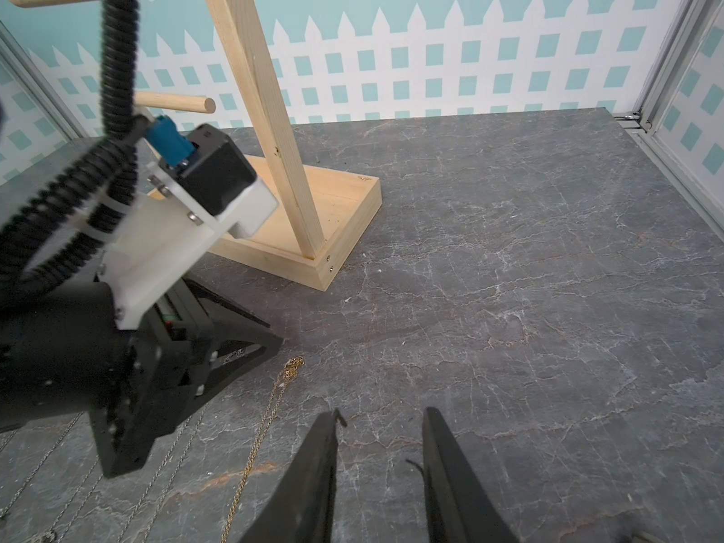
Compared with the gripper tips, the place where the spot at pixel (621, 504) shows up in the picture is lower.
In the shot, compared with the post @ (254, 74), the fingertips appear lower.
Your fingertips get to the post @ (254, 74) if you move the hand 8.4 centimetres left, 10.2 centimetres up and 16.8 centimetres forward.
